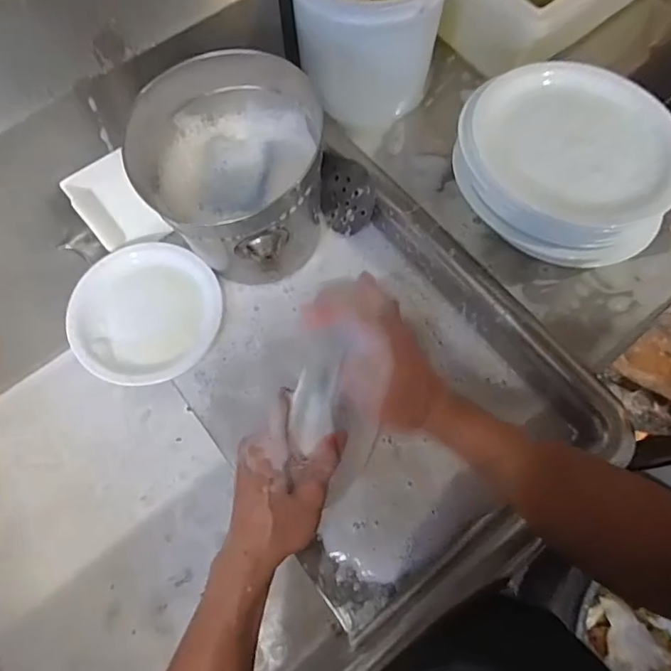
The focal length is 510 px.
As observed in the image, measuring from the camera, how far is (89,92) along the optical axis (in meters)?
0.55

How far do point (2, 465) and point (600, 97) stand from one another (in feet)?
3.22

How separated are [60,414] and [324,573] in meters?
0.54

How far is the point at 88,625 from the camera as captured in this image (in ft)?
2.33

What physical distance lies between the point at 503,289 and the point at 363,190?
0.22 m

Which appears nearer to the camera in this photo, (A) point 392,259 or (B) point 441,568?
(B) point 441,568

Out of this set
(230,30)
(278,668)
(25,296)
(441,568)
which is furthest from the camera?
(25,296)

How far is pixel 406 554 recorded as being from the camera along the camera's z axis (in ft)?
1.80

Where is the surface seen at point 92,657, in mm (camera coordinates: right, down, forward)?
(-333, 443, 694)

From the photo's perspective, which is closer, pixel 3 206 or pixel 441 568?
pixel 441 568

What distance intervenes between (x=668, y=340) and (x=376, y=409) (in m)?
0.74

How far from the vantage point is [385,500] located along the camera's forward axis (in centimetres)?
57.0

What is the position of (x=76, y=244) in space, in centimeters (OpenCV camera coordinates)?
(-35.2, -12.4, 68.6)

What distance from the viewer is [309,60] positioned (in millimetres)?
673

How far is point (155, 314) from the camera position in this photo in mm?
639

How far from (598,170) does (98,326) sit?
0.61 metres

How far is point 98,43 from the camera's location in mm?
536

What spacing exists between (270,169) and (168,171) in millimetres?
117

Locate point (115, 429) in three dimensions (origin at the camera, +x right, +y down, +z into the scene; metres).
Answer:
(-0.359, 0.154, 0.824)

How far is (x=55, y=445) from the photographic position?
815 mm

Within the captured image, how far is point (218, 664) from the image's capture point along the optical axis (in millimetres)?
334

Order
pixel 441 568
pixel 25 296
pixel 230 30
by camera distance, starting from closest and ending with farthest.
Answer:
pixel 441 568 < pixel 230 30 < pixel 25 296
